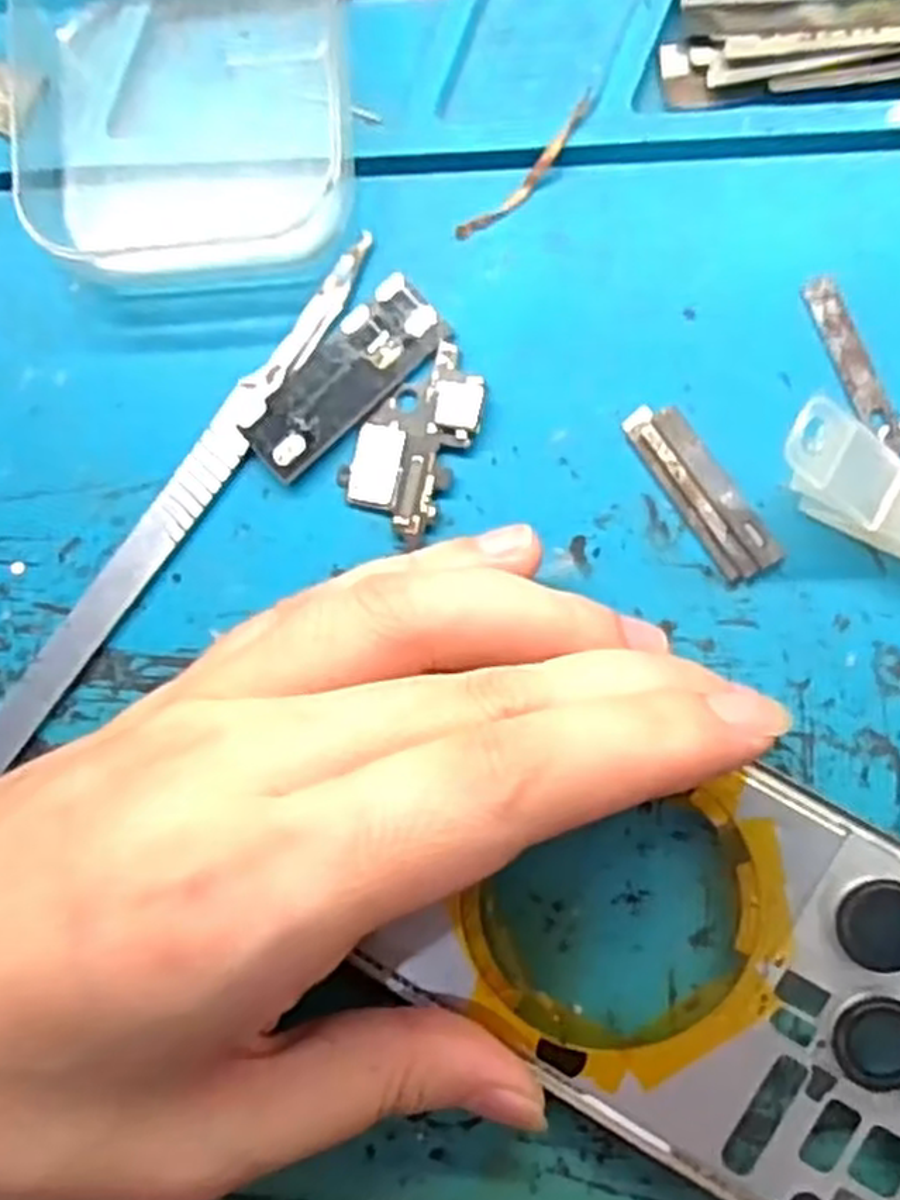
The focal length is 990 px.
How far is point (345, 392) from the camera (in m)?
0.191
